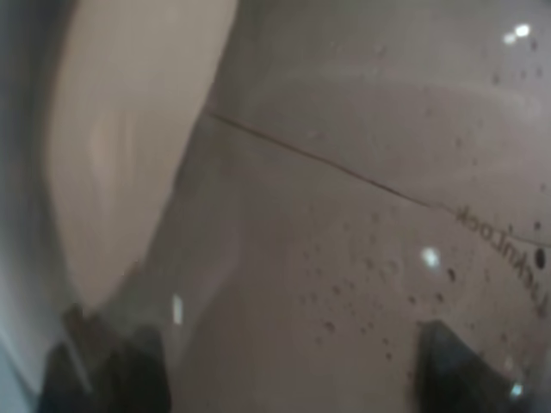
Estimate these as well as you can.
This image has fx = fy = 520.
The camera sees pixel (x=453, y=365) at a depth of 3.8 in.
